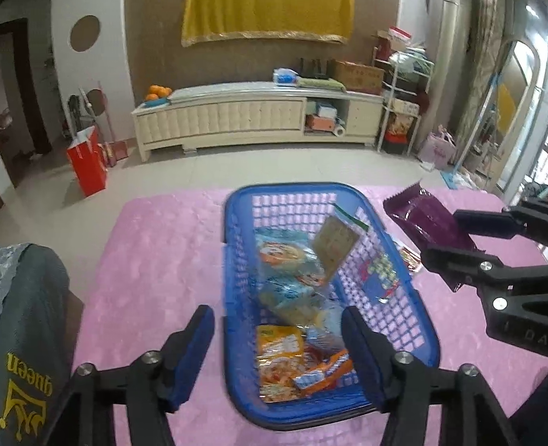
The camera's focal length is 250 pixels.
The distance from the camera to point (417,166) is 161.1 cm.
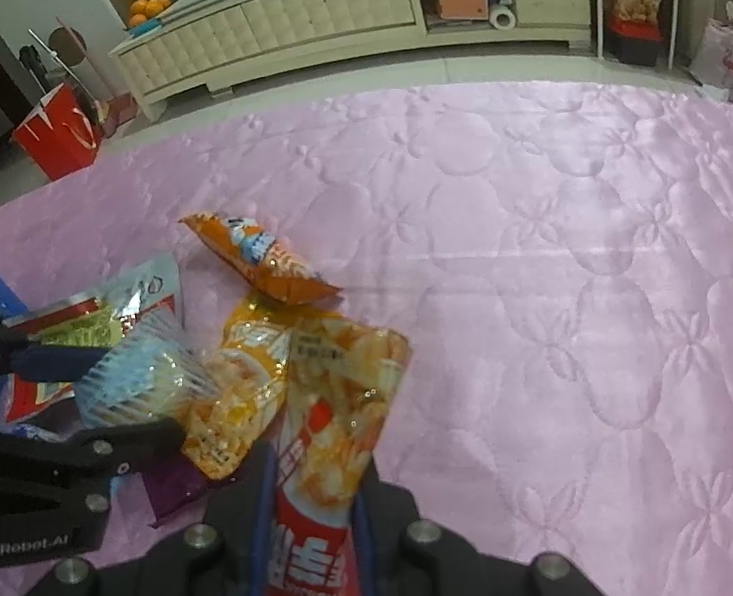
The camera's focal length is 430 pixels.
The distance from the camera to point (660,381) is 14.8 cm.
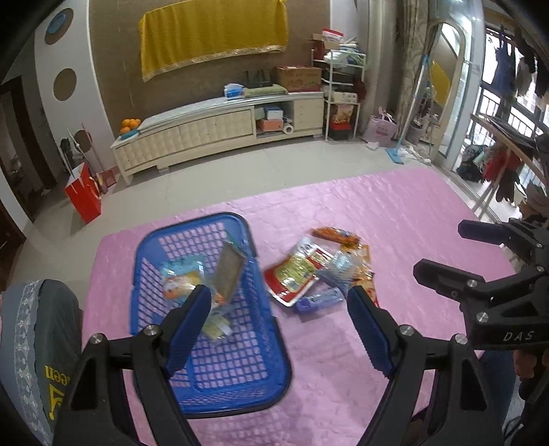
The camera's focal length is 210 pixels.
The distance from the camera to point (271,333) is 19.5 cm.
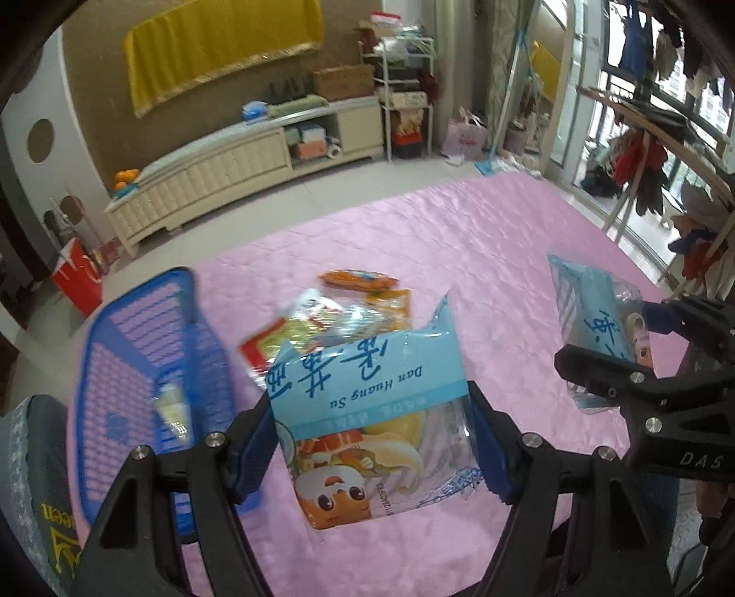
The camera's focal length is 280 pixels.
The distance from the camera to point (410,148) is 154.1 cm.
